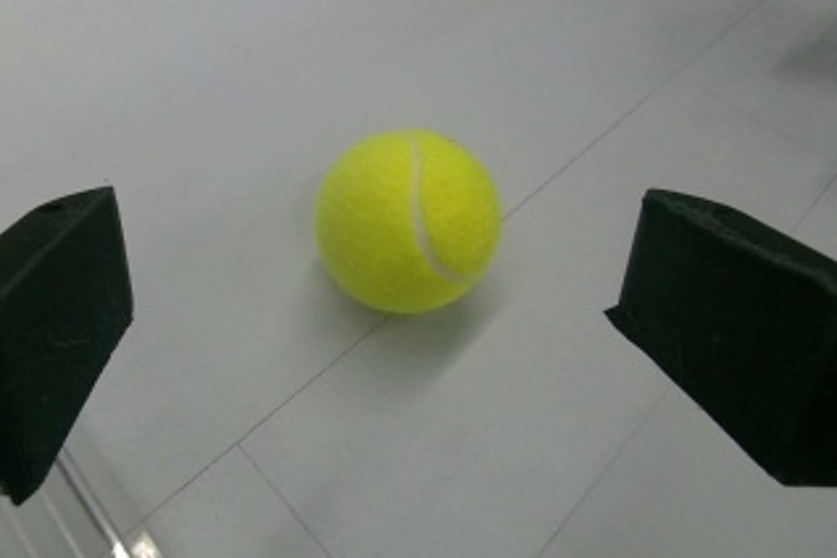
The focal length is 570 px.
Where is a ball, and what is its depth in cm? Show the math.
Position in the image: (409, 219)
Opposite edges: (317, 222), (501, 222)
Apparent size = 501 - 317 = 184 px
Physical size ≈ 6.3 cm
Depth = focal length × physical size / apparent size = 570 × 6.3 / 184 = 19.5 cm
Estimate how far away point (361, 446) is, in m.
0.191
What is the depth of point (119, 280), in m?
0.093
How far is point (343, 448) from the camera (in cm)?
19.0
